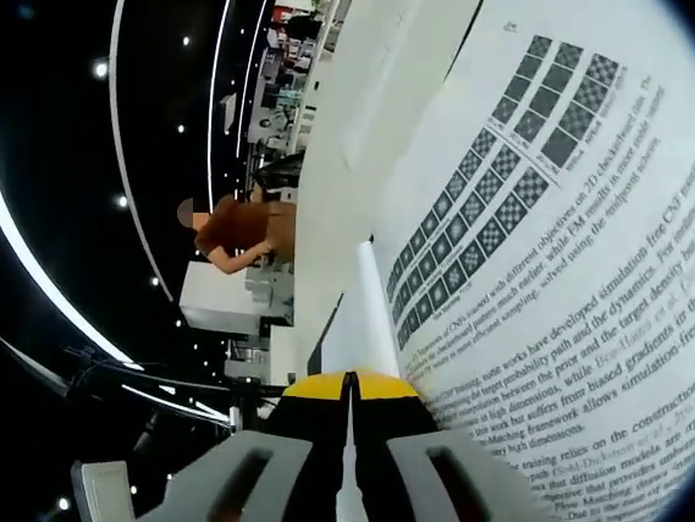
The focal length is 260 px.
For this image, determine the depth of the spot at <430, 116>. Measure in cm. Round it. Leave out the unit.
10
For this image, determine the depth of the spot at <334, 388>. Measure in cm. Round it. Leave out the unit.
9
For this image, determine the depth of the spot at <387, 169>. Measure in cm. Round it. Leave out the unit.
16
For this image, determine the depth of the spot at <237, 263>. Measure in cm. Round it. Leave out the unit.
140
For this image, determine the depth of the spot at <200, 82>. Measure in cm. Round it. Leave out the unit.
318
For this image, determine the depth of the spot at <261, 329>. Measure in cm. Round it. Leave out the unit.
440
